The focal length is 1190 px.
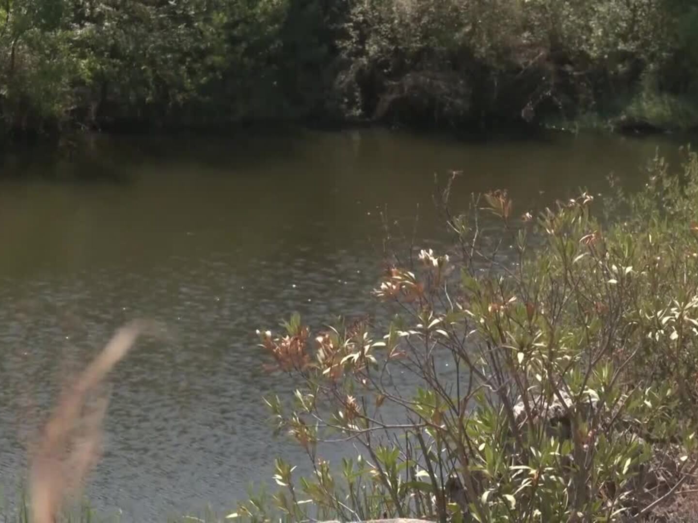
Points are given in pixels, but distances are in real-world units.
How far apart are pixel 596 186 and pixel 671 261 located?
19.3 meters

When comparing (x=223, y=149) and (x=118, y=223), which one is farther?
(x=223, y=149)

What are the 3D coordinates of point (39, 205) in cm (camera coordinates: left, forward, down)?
(672, 2585, -122)

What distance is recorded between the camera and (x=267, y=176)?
1176 inches

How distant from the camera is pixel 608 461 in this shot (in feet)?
20.3

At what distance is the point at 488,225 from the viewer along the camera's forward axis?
857 inches

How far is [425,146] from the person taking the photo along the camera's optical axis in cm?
3465

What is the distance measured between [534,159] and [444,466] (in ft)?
84.9

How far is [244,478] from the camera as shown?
11.6 meters

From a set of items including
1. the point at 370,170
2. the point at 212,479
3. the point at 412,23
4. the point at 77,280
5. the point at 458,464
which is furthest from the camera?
the point at 412,23

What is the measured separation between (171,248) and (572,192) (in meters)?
9.12

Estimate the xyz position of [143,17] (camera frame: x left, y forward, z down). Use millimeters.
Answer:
(5896, 34176, -7024)

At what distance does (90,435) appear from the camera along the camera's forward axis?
5.06 ft

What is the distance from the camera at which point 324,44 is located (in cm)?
3835

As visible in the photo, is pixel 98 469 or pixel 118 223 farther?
pixel 118 223

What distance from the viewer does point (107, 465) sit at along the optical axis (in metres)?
12.0

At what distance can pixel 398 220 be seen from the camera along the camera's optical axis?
24356 millimetres

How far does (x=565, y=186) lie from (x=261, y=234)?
8588 mm

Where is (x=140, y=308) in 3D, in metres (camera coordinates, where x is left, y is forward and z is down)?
(3.10, 17.71, 0.70)

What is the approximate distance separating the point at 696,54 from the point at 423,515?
33377mm

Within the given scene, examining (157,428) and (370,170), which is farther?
(370,170)

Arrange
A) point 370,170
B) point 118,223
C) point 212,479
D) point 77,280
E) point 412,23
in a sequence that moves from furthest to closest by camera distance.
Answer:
point 412,23 > point 370,170 > point 118,223 > point 77,280 > point 212,479

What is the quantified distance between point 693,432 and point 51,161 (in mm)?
25797
